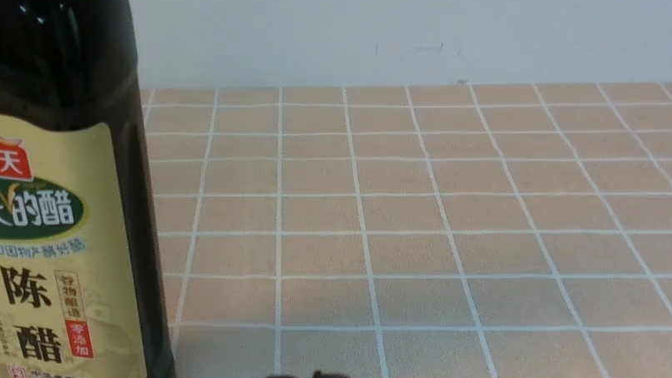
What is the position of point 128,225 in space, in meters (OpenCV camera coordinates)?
(-0.067, 0.012, 0.240)

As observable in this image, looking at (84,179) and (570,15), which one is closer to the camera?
(84,179)

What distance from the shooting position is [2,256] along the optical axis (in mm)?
234

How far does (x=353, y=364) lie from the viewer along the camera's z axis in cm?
34.2

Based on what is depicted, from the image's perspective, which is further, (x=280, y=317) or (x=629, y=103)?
(x=629, y=103)

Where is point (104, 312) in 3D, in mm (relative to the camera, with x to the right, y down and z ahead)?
(-77, 41, 247)

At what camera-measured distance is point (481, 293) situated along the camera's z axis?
0.39m

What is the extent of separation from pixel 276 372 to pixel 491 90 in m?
0.34

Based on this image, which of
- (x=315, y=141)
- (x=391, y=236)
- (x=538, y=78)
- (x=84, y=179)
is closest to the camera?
(x=84, y=179)

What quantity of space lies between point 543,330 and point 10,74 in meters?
0.27

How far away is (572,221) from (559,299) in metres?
0.07

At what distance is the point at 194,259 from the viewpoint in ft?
1.33

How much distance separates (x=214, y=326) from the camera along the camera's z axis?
35.9 centimetres

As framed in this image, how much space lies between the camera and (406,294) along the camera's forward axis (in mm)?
387

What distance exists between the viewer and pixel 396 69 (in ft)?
1.96

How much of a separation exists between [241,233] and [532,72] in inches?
11.55

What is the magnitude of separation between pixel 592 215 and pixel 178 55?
0.32 m

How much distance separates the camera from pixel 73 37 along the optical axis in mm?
201

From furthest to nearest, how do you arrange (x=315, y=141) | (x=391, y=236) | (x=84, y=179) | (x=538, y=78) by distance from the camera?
(x=538, y=78), (x=315, y=141), (x=391, y=236), (x=84, y=179)

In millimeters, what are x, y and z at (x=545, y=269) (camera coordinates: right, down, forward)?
(111, 43, 409)

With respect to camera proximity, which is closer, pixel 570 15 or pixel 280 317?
pixel 280 317

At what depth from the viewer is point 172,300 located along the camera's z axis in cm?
37.4
